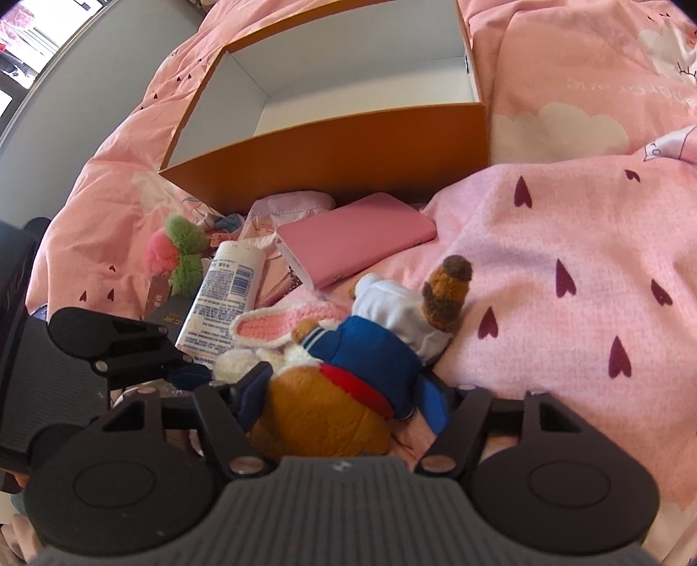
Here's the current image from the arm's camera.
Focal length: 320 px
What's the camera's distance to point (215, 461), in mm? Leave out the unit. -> 56
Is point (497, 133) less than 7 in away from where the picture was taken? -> no
